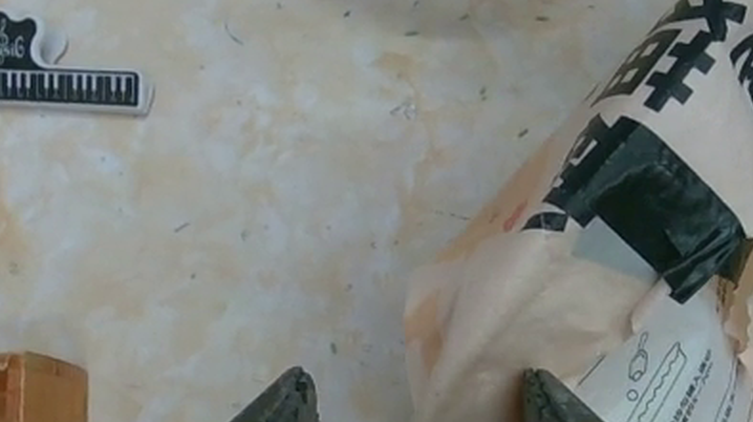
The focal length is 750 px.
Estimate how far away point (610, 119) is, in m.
0.138
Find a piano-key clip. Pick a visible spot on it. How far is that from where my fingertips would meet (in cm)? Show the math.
Where the fingertips would meet: pixel (419, 391), depth ~ 14.9 cm
Piano-key clip: pixel (8, 69), depth ~ 36.2 cm
Ahead = object depth - fingertip depth = 36.2 - 14.9 = 21.3 cm
Right of the fingertips ~ -20.0 cm
Down from the fingertips ~ -13.0 cm
Straight-line distance = sqrt(ahead**2 + right**2 + down**2) = sqrt(21.3**2 + (-20.0)**2 + (-13.0)**2) = 32.0 cm
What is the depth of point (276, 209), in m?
0.344
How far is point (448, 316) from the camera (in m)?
0.148
